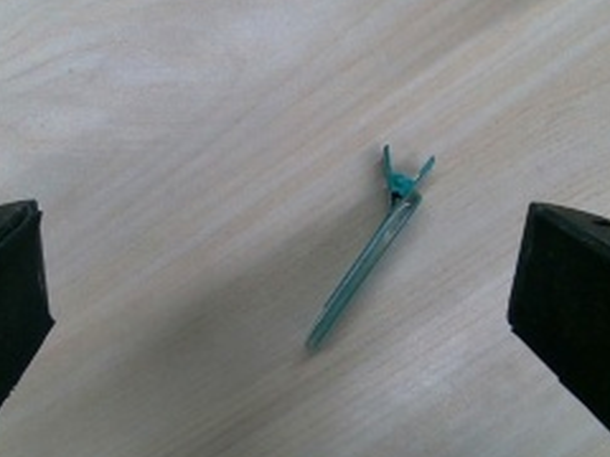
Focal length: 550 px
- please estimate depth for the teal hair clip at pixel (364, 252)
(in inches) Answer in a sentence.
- Looking through the camera, the teal hair clip at pixel (364, 252) is about 5.4 in away.
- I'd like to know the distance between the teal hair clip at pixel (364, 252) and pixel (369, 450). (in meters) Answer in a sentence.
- A straight line from the teal hair clip at pixel (364, 252) to pixel (369, 450) would be 0.049 m long.
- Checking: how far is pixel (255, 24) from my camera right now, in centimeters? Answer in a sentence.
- Seen from the camera, pixel (255, 24) lies at a depth of 14.5 cm.
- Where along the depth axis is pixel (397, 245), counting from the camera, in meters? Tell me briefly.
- Pixel (397, 245) sits 0.144 m from the camera.
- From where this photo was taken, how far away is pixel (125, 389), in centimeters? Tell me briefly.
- Pixel (125, 389) sits 13.0 cm from the camera.
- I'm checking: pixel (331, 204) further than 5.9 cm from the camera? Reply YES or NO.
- YES.
